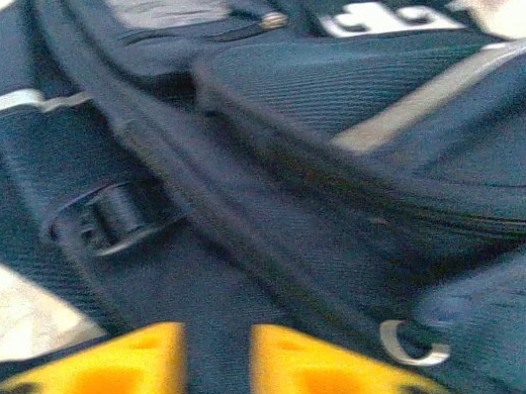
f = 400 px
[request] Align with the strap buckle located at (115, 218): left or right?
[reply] left
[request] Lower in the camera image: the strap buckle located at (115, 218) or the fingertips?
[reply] the fingertips
